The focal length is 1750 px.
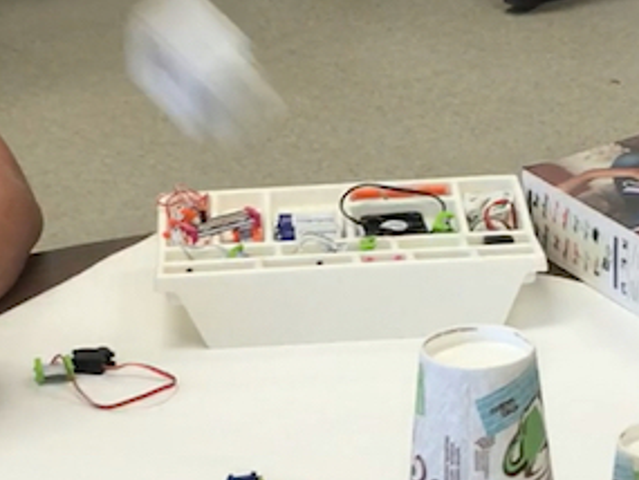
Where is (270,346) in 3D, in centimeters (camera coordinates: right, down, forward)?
(-4, 9, 141)

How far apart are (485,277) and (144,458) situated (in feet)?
1.04

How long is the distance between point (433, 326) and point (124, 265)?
311 mm

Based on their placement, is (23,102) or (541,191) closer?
(541,191)

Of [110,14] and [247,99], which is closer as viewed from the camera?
[247,99]

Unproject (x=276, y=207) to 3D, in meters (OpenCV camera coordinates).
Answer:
(-0.04, -0.03, 1.53)

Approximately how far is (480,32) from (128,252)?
2.48 metres

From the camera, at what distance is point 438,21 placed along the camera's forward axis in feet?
13.2

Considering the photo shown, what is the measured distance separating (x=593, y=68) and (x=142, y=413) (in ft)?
8.38

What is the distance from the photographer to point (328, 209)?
4.97 ft

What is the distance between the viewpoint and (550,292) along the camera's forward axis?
1.45m

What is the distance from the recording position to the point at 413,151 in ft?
11.0

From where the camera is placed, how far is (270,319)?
139cm

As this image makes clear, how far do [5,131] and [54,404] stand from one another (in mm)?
2311

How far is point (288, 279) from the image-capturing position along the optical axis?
4.53ft

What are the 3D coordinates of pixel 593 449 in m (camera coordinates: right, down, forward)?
(0.19, 0.15, 1.20)

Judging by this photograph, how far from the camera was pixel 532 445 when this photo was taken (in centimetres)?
84

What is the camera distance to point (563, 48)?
3834mm

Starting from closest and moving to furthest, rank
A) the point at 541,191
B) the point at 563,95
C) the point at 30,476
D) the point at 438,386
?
the point at 438,386 → the point at 30,476 → the point at 541,191 → the point at 563,95

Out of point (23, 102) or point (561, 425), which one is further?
point (23, 102)

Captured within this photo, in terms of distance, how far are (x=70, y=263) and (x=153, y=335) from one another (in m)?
0.18

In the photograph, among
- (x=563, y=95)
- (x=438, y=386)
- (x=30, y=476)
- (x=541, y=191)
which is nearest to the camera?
(x=438, y=386)

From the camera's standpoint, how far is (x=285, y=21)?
13.4ft
